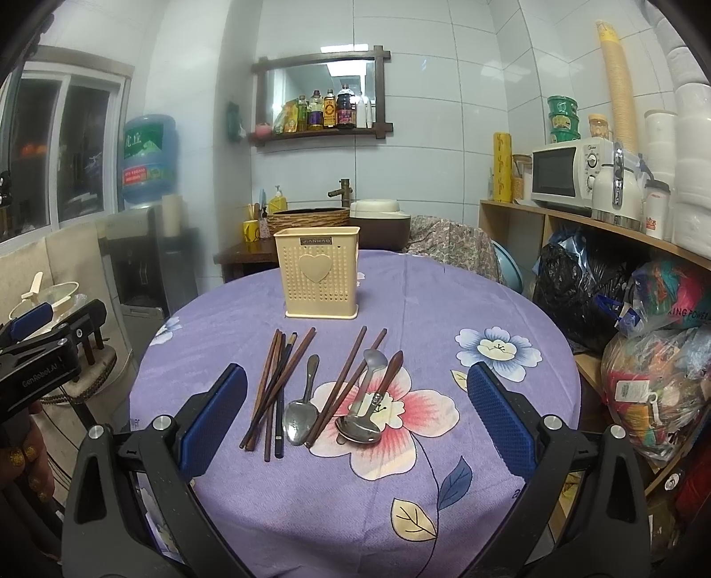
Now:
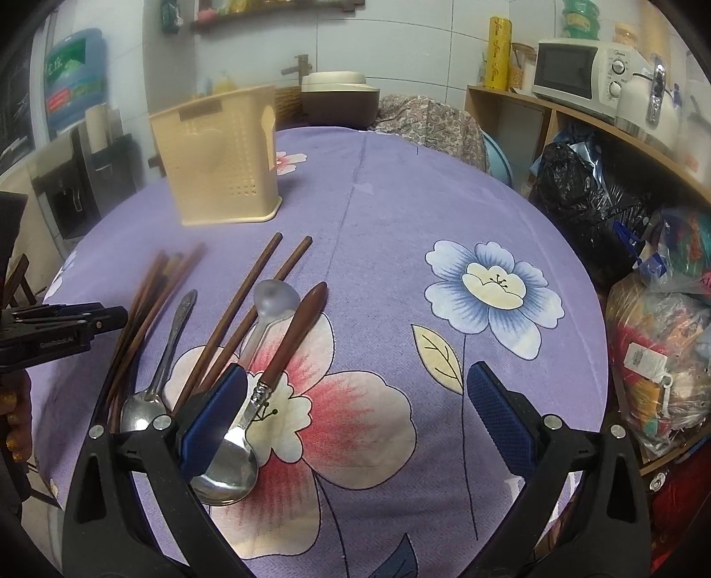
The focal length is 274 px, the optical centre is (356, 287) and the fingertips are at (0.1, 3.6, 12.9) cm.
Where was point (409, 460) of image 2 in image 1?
[457, 423]
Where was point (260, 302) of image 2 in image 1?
[367, 360]
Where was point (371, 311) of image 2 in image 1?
[429, 365]
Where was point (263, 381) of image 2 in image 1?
[376, 395]
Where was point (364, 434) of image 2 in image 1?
[433, 414]
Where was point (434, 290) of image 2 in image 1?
[461, 354]
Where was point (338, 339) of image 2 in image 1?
[413, 377]
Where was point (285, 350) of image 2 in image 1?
[385, 382]
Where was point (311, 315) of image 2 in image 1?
[396, 366]
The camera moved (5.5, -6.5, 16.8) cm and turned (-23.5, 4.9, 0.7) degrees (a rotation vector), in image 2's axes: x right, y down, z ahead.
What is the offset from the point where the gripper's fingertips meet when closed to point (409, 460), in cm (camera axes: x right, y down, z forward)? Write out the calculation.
Match in image 1: (457, 423)
Lens distortion: noticeable, but triangulation still works here
Corrected for the turn = (457, 423) rotated by (23.5, -4.9, -0.7) degrees = (423, 298)
Disparity in y = 298 - 460 = -162 px
Pixels from centre = 298 - 287 = 11 px
Depth = (focal length × move down - pixels from centre × move ahead) / disparity = (274 × (-6.5) - 11 × 16.8) / (-162) = (-1781 - 184.8) / (-162) = -1965.8 / (-162) = 12.1 cm
Right of the camera ≈ 2.7 cm
Down from the camera ≈ 9.1 cm
From the fingertips = (right, down, depth) - fingertips = (2.7, 9.1, 12.1) - (0.1, 3.6, 12.9) = (2.6, 5.5, -0.8) cm
Between the fingers? no
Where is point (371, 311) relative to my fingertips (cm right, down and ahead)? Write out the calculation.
Match in image 1: (429, 365)
Lens distortion: too large to triangulate
Depth ≈ 20.6 cm
Right of the camera = (x - centre x) × depth / focal length = (371 - 356) × 20.6 / 274 = 1.1 cm
Down from the camera = (y - centre y) × depth / focal length = (311 - 287) × 20.6 / 274 = 1.8 cm
From the fingertips = (right, down, depth) - fingertips = (1.1, 1.8, 20.6) - (0.1, 3.6, 12.9) = (1.0, -1.8, 7.7) cm
Between the fingers? no
